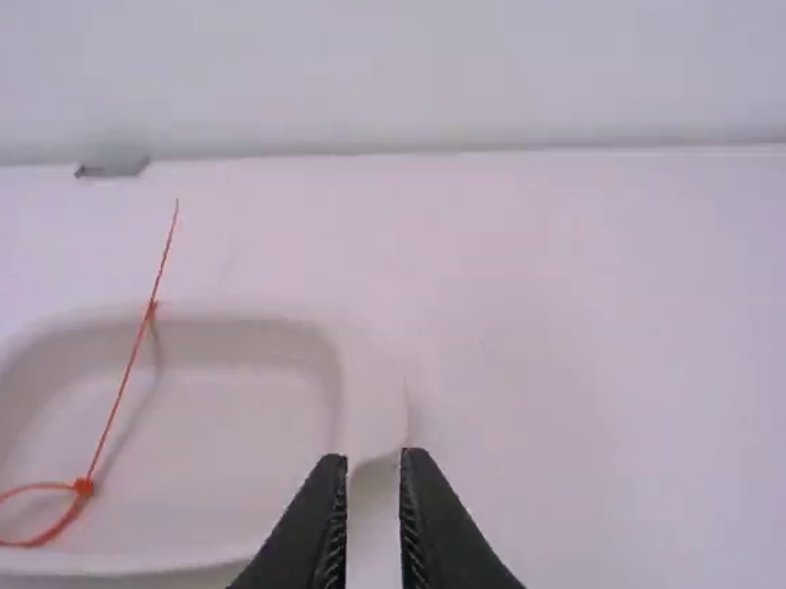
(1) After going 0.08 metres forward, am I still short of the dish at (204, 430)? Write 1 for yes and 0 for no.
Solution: 1
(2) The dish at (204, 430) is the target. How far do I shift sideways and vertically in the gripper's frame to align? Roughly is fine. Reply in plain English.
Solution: The in-plane displacement from the gripper axis to the dish at (204, 430) amounts to 0.09 metres left and 0.12 metres down.
